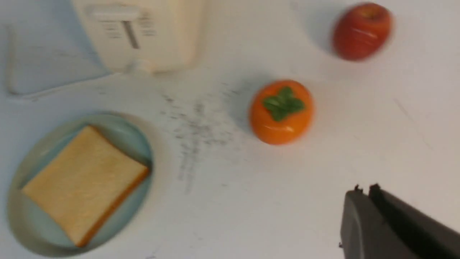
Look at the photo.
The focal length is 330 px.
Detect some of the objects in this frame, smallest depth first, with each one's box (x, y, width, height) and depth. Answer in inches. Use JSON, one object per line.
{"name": "orange persimmon", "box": [249, 80, 65, 65], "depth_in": 15.6}
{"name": "white toaster", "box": [72, 0, 133, 72], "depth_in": 16.1}
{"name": "light blue plate", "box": [7, 114, 146, 143], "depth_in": 16.2}
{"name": "bread slice", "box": [22, 126, 127, 121], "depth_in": 16.3}
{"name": "red apple", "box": [332, 3, 60, 57], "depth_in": 16.7}

